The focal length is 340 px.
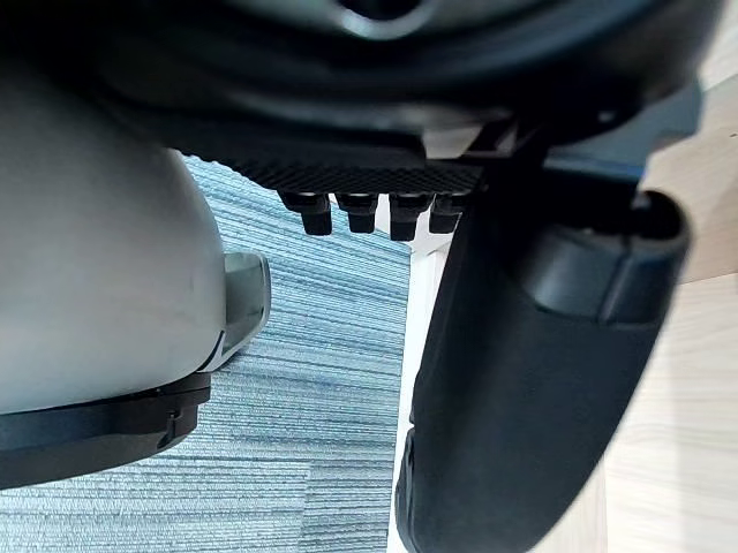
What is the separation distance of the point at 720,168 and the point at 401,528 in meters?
0.375

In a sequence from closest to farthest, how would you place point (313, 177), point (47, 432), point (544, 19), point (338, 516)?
point (544, 19) → point (313, 177) → point (47, 432) → point (338, 516)

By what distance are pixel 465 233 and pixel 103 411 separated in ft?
0.378

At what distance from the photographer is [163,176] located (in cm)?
8.7

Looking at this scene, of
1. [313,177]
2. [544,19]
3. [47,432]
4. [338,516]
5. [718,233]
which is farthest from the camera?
[338,516]

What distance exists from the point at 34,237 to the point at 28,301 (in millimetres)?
13

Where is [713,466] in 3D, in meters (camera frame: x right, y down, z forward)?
(0.419, 0.222, 0.440)

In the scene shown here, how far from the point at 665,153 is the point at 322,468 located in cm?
50.0

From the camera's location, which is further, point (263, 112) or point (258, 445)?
point (258, 445)

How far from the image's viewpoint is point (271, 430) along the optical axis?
1.465 feet

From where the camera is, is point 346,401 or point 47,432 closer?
point 47,432

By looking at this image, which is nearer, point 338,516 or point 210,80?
point 210,80

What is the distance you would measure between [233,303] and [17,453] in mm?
72

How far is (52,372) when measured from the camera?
0.260 ft

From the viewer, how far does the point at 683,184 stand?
12.26 inches

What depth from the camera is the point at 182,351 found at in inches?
4.36

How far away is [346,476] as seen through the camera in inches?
18.66

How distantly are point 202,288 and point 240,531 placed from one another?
1.408ft

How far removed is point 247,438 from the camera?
433mm

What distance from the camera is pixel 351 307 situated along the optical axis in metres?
0.529

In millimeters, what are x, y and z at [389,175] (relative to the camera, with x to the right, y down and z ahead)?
(1, -22, 66)

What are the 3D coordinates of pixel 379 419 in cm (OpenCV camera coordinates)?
(-0.8, 18.7, 51.1)

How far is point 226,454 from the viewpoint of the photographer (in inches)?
16.56
